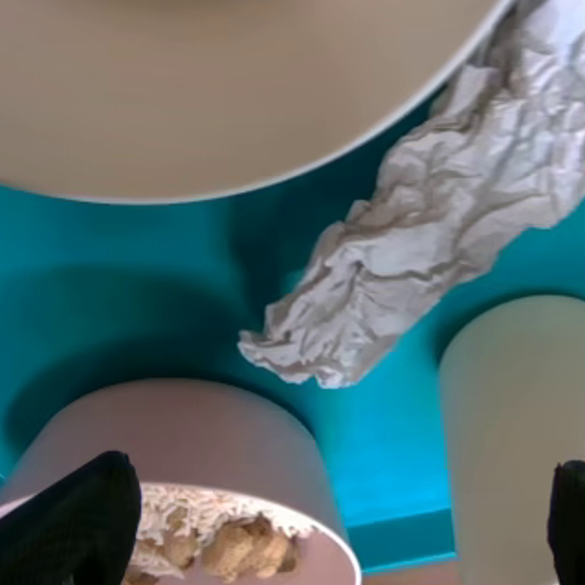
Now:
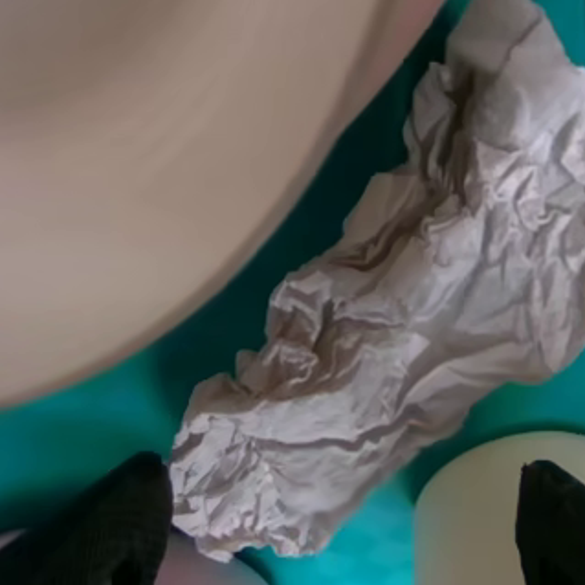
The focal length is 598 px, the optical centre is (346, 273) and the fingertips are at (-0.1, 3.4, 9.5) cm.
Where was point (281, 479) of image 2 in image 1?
[373, 306]
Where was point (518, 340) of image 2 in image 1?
[539, 194]
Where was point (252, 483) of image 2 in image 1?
[345, 314]
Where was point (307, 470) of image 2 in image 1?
[394, 297]
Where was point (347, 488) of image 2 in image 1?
[416, 313]
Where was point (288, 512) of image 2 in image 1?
[370, 335]
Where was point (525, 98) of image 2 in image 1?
[561, 16]
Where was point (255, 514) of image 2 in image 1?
[336, 342]
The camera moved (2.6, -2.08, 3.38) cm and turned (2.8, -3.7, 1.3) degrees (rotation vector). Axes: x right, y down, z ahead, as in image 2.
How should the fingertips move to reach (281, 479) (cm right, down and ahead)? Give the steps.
Same point in image 1: (373, 306)
Lens distortion: small
Corrected for the turn = (373, 306) rotated by (-2.8, 3.7, -1.3) degrees = (413, 335)
Parallax in y = 335 − 479 = -144 px
Pixels from centre = 335 − 273 = 62 px
Depth = (focal length × move down − pixels from centre × move ahead) ÷ parallax = (598 × (-2.08) − 62 × 3.38) ÷ (-144) = (-1243.84 − 209.56) ÷ (-144) = -1453.4 ÷ (-144) = 10.1 cm
Right of the camera = (x − centre x) × depth ÷ focal length = (281 − 346) × 10.1 ÷ 598 = -1.1 cm
Down from the camera = (y − centre y) × depth ÷ focal length = (479 − 273) × 10.1 ÷ 598 = 3.5 cm
From the fingertips = (right, down, depth) − fingertips = (-1.1, 3.5, 10.1) − (-0.1, 3.4, 9.5) = (-1.0, 0.1, 0.6) cm
Would closing now pinch that exact spot? yes
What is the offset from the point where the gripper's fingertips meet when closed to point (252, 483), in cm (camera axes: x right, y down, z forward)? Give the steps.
Same point in image 1: (345, 314)
Lens distortion: small
Corrected for the turn = (345, 314) rotated by (-2.8, 3.7, -1.3) degrees = (385, 343)
Parallax in y = 343 − 483 = -140 px
Pixels from centre = 343 − 273 = 70 px
Depth = (focal length × move down − pixels from centre × move ahead) ÷ parallax = (598 × (-2.08) − 70 × 3.38) ÷ (-140) = (-1243.84 − 236.6) ÷ (-140) = -1480.44 ÷ (-140) = 10.6 cm
Right of the camera = (x − centre x) × depth ÷ focal length = (252 − 346) × 10.6 ÷ 598 = -1.7 cm
Down from the camera = (y − centre y) × depth ÷ focal length = (483 − 273) × 10.6 ÷ 598 = 3.7 cm
From the fingertips = (right, down, depth) − fingertips = (-1.7, 3.7, 10.6) − (-0.1, 3.4, 9.5) = (-1.6, 0.3, 1.1) cm
Would closing now pinch that exact spot? maybe
